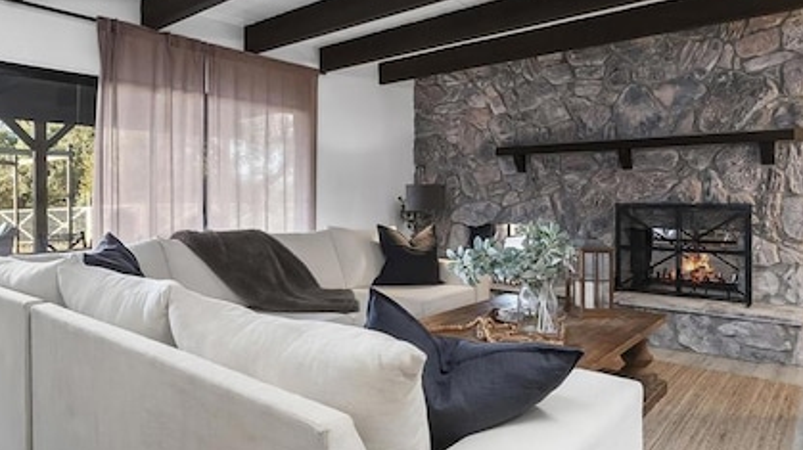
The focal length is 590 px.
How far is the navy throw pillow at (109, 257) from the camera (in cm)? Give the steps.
Endpoints: (82, 258), (144, 274)
Real size ≈ 30.2 cm
Size in the image = √((144 − 82)² + (274 − 258)²) = 64 px
Depth = focal length × real size / size in the image = 590 × 30.2 / 64 = 278.4 cm
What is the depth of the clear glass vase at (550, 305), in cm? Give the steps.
Endpoints: (549, 280), (548, 336)
Real size ≈ 25.3 cm
Size in the image = √((549 − 548)² + (336 − 280)²) = 56 px
Depth = focal length × real size / size in the image = 590 × 25.3 / 56 = 266.6 cm
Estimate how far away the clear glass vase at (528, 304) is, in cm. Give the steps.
Endpoints: (527, 283), (527, 332)
Real size ≈ 22.5 cm
Size in the image = 332 − 283 = 49 px
Depth = focal length × real size / size in the image = 590 × 22.5 / 49 = 270.9 cm
